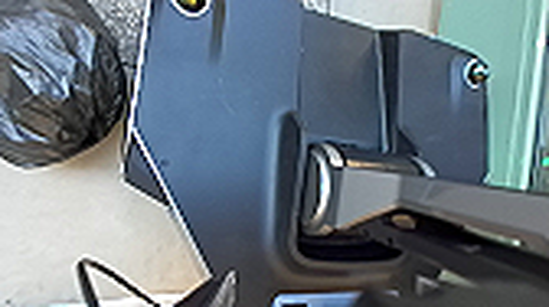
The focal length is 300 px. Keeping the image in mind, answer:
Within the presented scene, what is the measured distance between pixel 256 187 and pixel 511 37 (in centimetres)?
88.2

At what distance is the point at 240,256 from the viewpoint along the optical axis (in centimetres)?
39.4

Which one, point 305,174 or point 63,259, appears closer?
point 305,174

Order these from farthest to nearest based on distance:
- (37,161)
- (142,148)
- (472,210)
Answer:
(37,161) → (142,148) → (472,210)

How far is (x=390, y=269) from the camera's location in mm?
465

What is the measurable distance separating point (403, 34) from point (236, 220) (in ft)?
1.438

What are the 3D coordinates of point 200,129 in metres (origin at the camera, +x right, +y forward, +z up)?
(-0.099, 0.398, 0.033)

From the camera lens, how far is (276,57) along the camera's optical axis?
445mm

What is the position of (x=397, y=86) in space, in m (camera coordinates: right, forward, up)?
(0.220, 0.532, 0.121)

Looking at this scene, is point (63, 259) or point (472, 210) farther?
point (63, 259)

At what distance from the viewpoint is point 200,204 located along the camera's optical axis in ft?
1.265

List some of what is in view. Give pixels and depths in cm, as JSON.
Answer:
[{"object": "black trash bag", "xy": [60, 89], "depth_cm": 42.7}]

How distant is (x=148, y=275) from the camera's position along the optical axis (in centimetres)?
68.1

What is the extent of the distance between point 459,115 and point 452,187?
16.97 inches

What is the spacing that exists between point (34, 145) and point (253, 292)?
0.392 m

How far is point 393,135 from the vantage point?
528 millimetres

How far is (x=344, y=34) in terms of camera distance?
54.2 cm

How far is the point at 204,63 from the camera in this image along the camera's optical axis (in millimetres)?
410
